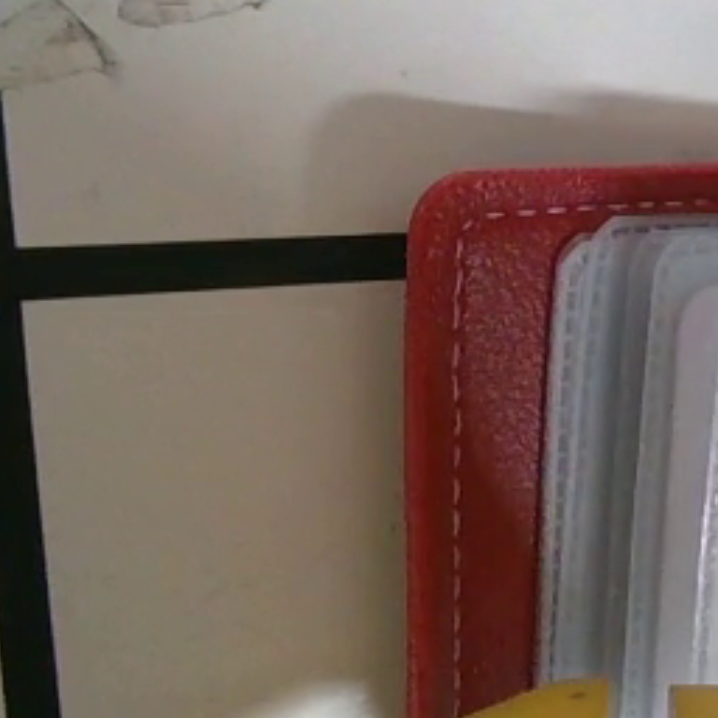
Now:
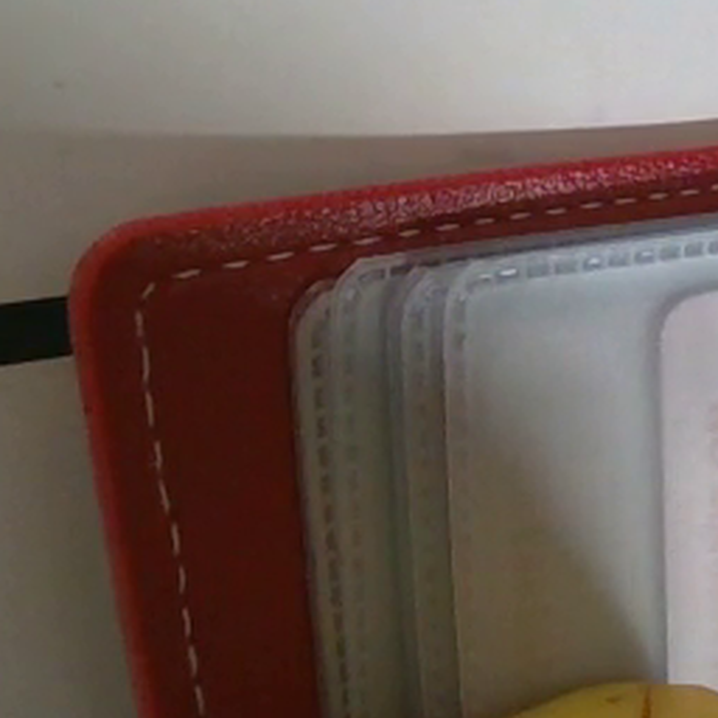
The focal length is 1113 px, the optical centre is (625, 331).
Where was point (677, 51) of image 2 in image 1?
out of view
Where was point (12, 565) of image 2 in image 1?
[322, 441]
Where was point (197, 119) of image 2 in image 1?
[494, 108]
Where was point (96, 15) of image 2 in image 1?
[436, 26]
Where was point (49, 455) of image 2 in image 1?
[359, 357]
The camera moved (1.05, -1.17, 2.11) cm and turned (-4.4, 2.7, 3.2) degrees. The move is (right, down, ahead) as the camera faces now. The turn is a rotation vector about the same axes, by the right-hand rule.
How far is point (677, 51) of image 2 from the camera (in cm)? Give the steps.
Match in image 1: out of view, so can't triangulate
Depth ≈ 8.7 cm
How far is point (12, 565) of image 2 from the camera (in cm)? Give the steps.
Match in image 1: (322, 441)
Lens distortion: small
With the camera's turn undone = (322, 441) rotated by (4.4, -2.7, -3.2) degrees = (271, 374)
Disparity in x = 271 − 12 = 259 px
Pixels from centre = 271 − 625 = -354 px
Depth = (focal length × move right − pixels from centre × move ahead) / disparity = (1113 × 1.05 − (-354) × 2.11) / 259 = (1168.65 − (-746.94)) / 259 = 1915.59 / 259 = 7.4 cm
